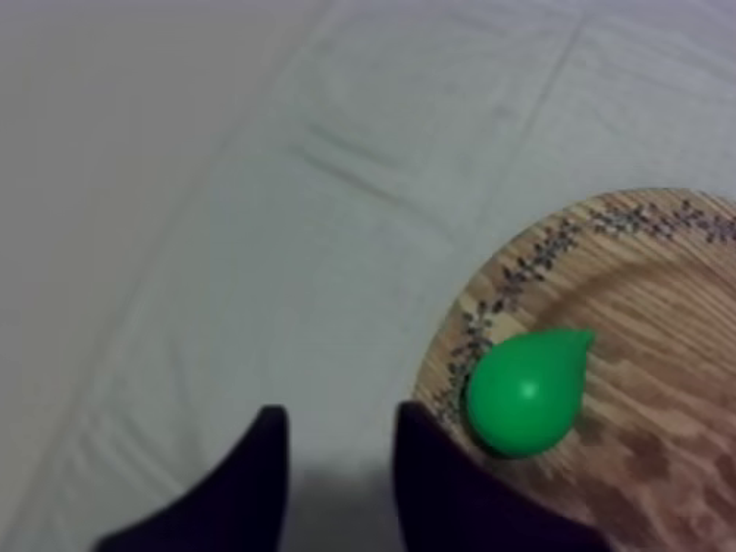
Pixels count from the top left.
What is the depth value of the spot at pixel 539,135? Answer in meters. 0.429
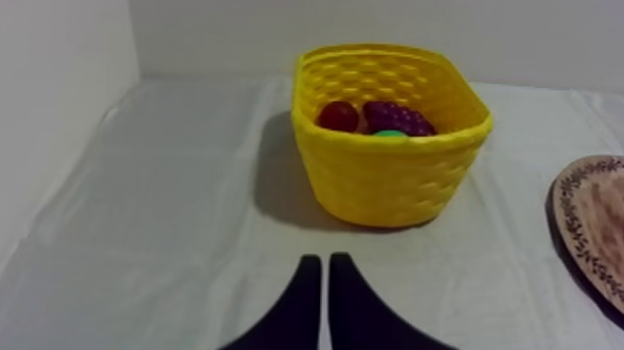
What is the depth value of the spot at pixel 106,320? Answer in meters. 0.311
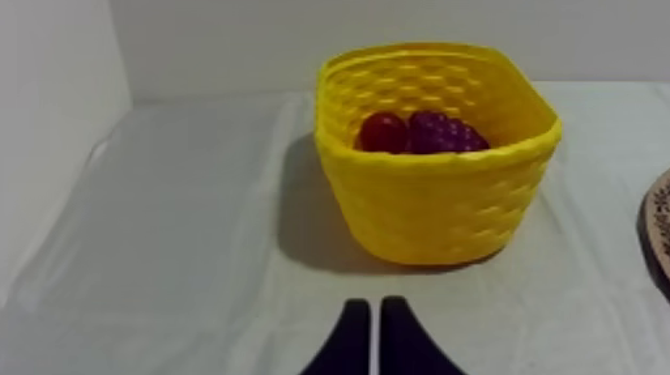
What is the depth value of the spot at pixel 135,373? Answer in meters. 0.335
